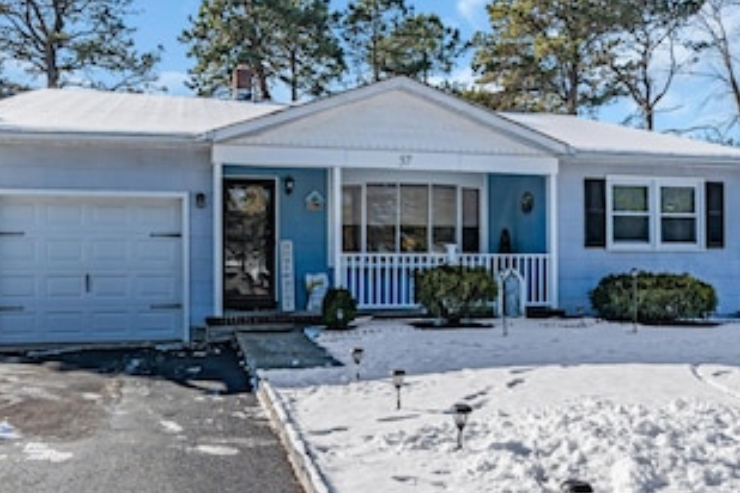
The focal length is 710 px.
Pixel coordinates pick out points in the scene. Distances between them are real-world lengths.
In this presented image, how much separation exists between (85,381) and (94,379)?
0.50ft

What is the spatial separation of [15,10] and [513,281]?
1903 centimetres

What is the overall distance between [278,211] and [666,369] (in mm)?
6776

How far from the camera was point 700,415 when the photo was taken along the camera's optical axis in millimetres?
5316

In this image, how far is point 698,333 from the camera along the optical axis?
399 inches

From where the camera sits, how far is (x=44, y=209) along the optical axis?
35.2ft

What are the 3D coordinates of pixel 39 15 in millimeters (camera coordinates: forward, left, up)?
(22896, 10584, 7325)

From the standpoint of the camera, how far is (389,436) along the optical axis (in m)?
4.98

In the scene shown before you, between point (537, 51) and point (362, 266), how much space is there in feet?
51.1

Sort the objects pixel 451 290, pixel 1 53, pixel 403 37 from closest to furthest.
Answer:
pixel 451 290
pixel 1 53
pixel 403 37

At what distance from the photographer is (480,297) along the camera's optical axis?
10914 mm

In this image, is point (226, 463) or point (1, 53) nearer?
point (226, 463)

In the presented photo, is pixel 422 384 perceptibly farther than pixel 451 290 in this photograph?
No

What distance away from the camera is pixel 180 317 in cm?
1103

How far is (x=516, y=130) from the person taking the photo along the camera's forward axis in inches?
476

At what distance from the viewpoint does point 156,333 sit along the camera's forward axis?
11018 millimetres

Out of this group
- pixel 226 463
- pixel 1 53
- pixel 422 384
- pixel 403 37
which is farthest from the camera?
pixel 403 37

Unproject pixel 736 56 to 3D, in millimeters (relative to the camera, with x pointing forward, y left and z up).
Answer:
(27943, -13837, 7123)

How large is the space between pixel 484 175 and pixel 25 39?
17.1m

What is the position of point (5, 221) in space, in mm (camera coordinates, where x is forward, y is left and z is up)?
(10532, 5478, 360)

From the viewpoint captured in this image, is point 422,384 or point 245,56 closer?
point 422,384

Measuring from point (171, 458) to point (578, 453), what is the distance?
2755mm

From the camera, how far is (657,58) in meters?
26.5
